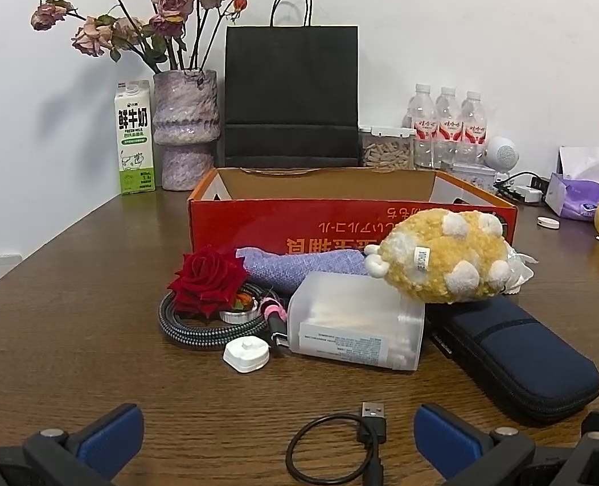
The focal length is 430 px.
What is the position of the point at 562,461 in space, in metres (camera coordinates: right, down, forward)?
(0.064, 0.049, 0.077)

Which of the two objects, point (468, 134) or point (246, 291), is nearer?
point (246, 291)

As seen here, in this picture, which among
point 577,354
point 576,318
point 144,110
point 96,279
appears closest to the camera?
point 577,354

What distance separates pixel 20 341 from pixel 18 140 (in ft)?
2.717

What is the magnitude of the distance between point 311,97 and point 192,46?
268mm

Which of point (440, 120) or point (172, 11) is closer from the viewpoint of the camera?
point (172, 11)

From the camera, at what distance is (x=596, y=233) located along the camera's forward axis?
63.5 centimetres

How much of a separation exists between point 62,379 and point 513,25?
1098mm

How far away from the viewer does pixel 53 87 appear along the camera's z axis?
838 millimetres

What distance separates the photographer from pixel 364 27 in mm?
843

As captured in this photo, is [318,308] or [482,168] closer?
[318,308]

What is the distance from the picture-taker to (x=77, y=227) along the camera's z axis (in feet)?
1.925

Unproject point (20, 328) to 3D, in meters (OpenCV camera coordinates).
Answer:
(-0.233, 0.064, 0.295)

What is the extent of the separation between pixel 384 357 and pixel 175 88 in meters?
0.683

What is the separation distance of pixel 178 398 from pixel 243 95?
2.192 feet

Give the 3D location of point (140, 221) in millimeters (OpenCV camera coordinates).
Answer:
(-234, -37, 601)

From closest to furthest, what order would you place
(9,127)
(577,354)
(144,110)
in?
(577,354) → (144,110) → (9,127)

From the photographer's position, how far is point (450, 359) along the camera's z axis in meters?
0.265

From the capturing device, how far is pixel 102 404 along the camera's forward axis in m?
0.215

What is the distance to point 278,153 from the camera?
2.653 ft

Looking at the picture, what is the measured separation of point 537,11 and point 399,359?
1029mm

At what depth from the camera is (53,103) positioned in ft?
2.785

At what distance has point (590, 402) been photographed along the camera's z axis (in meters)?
0.201
